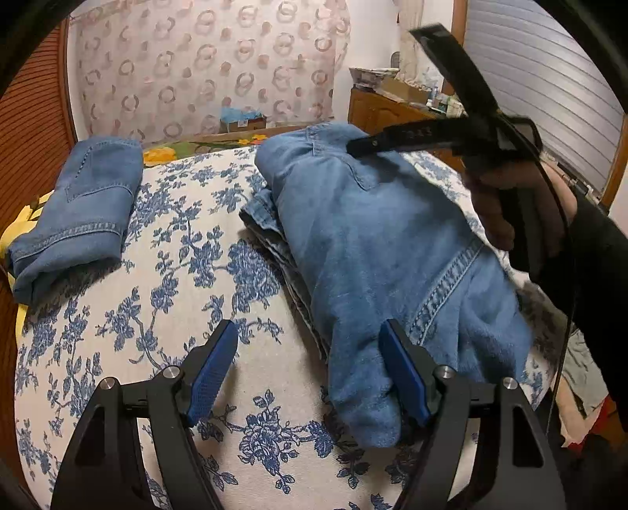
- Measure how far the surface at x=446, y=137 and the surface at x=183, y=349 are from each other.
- 20 centimetres
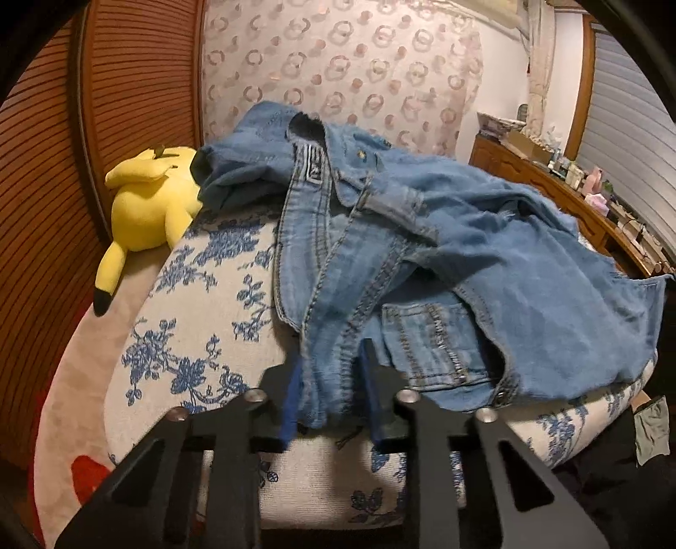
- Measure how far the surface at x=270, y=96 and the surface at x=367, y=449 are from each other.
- 208 centimetres
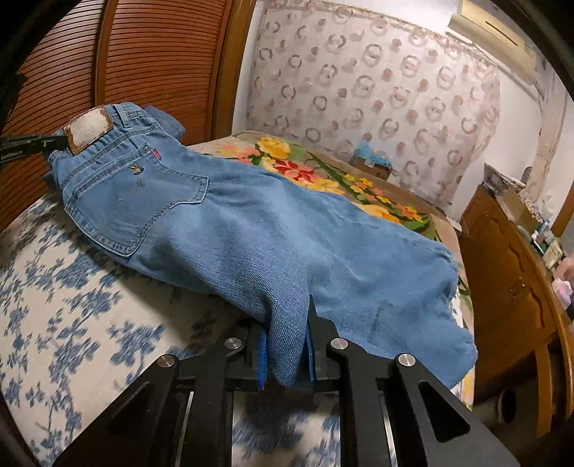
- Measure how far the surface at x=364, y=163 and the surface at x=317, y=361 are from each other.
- 170 centimetres
